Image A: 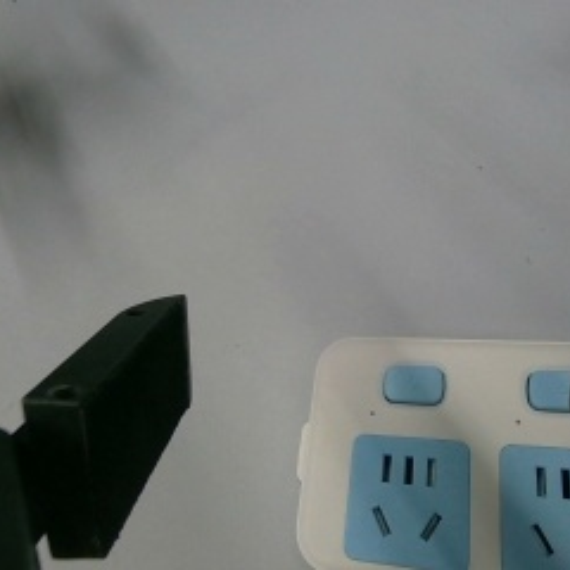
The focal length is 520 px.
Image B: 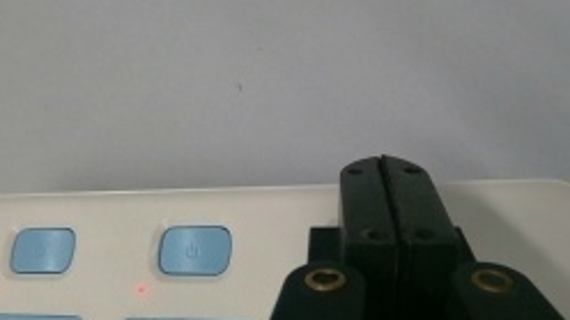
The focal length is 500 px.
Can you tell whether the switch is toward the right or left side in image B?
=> Left.
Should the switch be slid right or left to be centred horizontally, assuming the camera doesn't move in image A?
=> Left.
